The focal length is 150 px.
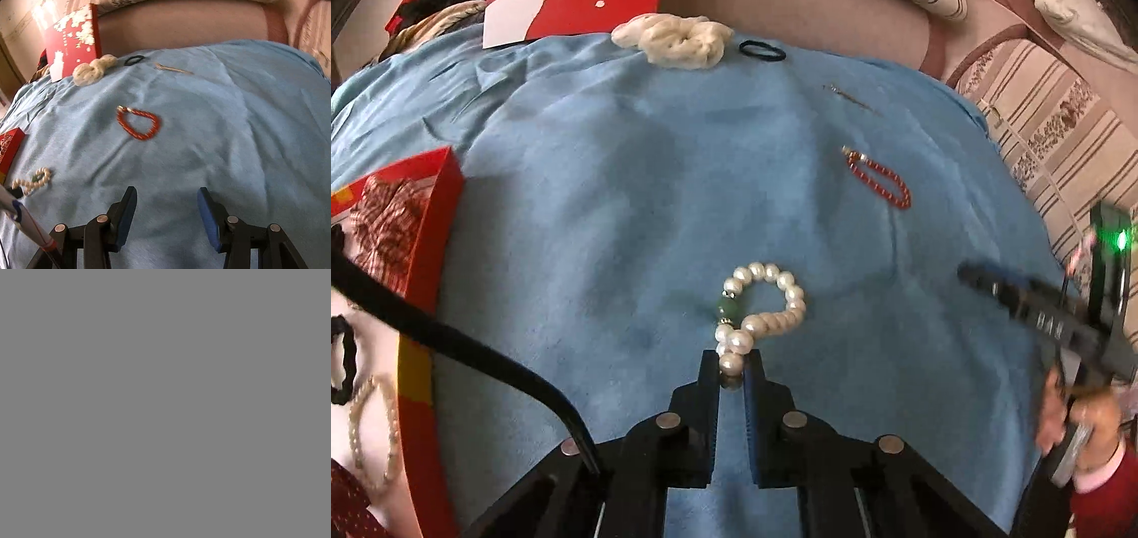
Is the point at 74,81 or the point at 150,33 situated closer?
the point at 74,81

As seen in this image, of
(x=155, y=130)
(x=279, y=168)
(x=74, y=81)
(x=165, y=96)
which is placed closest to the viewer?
(x=279, y=168)

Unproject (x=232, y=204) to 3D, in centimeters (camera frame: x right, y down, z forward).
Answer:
(5.8, 5.9, 10.9)

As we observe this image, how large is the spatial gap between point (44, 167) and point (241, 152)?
27.5 cm

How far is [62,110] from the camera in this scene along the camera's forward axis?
26.0cm

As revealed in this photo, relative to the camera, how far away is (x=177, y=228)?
0.11 meters

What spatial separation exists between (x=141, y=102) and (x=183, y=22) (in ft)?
1.12

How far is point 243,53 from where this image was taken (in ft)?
0.97

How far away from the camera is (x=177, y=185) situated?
0.13 metres

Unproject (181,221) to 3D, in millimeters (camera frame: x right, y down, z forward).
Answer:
(13, 73, 110)

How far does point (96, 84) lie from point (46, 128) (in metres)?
0.15

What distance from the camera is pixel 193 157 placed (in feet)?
0.49

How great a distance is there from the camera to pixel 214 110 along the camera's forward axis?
0.607ft

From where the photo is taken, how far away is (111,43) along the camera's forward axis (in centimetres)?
42.2

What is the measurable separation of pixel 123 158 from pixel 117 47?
0.45 m

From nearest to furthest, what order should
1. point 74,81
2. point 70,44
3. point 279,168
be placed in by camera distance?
point 279,168
point 74,81
point 70,44

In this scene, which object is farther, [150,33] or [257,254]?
[150,33]

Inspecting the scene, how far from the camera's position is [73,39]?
339 millimetres

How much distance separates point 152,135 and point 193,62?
199mm

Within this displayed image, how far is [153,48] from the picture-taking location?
0.43 m

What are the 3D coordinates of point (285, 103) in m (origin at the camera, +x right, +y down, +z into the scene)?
(0.176, -0.051, 0.164)

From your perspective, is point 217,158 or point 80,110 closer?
point 217,158

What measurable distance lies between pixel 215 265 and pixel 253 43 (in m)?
0.51
